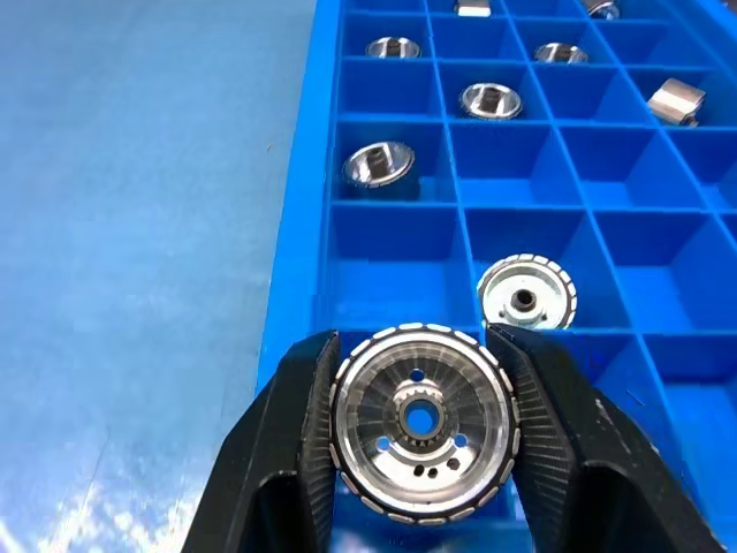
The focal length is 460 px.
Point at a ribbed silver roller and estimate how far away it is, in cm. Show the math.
Pixel: (418, 471)
Edge pixels: (425, 325), (425, 524)
Apparent span = 524 − 325 = 199 px
Actual span ≈ 3.8 cm
Distance = focal length × actual span ÷ apparent span = 460 × 3.8 ÷ 199 = 8.8 cm
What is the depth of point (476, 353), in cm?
9.1
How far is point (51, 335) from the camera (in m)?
0.178
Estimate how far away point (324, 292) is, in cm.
15.2
